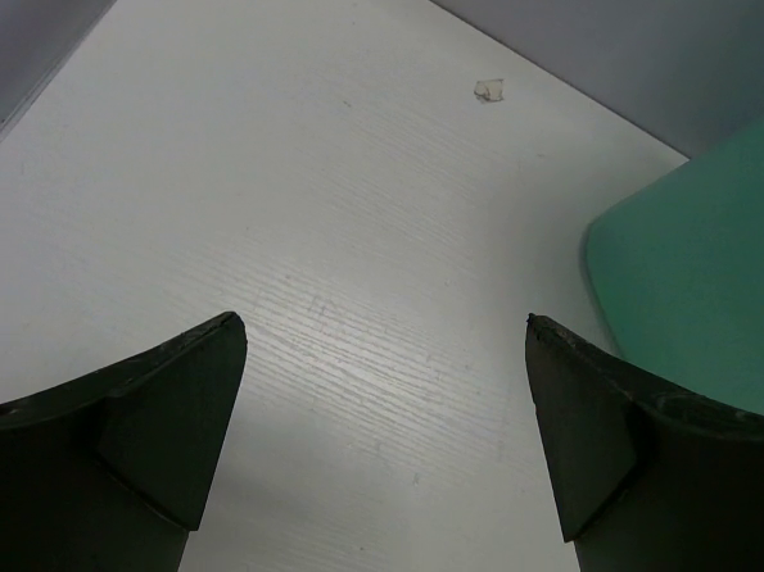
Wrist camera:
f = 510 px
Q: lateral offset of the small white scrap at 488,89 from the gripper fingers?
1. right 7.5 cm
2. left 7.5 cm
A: 1. right 7.5 cm
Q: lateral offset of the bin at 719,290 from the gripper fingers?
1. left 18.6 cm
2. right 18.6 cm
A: 2. right 18.6 cm
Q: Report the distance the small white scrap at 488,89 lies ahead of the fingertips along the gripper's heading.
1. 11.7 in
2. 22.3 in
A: 1. 11.7 in
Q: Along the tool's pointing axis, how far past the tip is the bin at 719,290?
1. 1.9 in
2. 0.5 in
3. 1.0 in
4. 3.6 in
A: 4. 3.6 in
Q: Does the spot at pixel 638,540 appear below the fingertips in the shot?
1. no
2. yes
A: 2. yes
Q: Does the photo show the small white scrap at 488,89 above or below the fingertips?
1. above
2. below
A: 1. above
